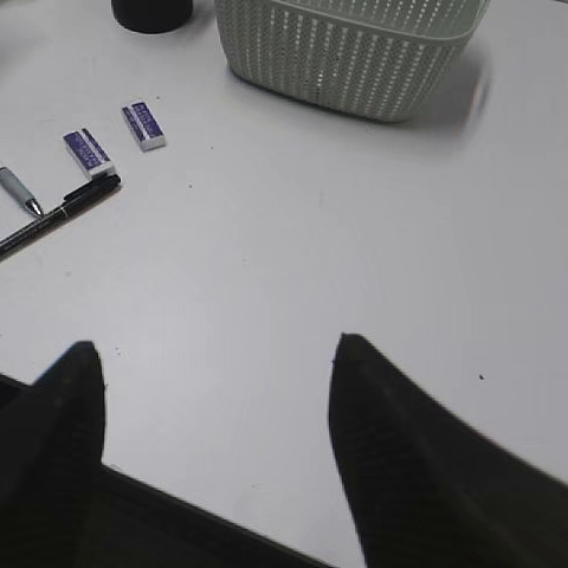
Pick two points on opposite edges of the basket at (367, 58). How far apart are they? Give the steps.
Physical size ≈ 17.7 cm
Edge pixels: (228, 60), (452, 60)
Size in pixels = 452 − 228 = 224 px
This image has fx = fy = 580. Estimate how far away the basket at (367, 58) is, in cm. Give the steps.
Depth = focal length × physical size ÷ size in pixels = 580 × 17.7 ÷ 224 = 45.8 cm
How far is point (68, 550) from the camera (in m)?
0.096
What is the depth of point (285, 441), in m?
0.330
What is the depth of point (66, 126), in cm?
47.1
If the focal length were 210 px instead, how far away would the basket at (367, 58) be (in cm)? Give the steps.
Depth = focal length × physical size ÷ size in pixels = 210 × 17.7 ÷ 224 = 16.6 cm
